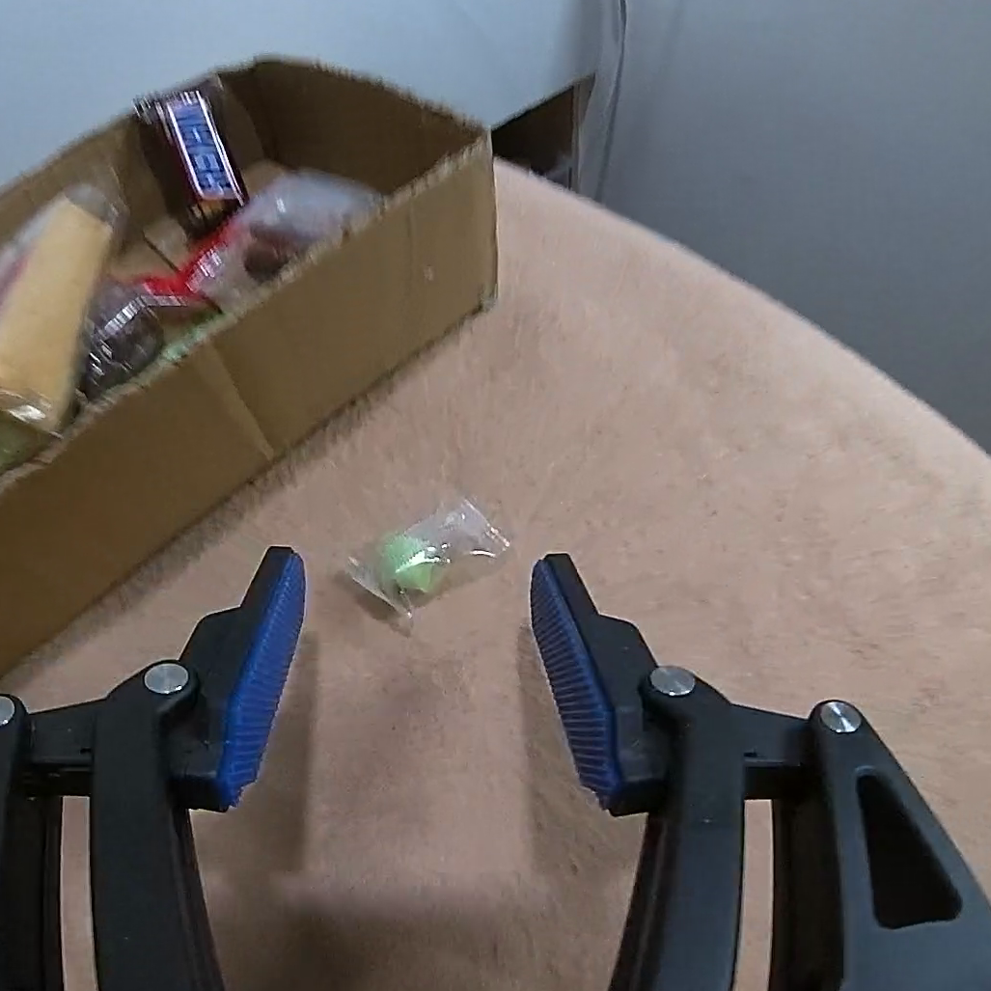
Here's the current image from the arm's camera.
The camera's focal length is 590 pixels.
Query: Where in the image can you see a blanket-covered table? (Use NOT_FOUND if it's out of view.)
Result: (744,481)
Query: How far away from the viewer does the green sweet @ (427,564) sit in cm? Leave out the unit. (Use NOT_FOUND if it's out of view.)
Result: 15.3
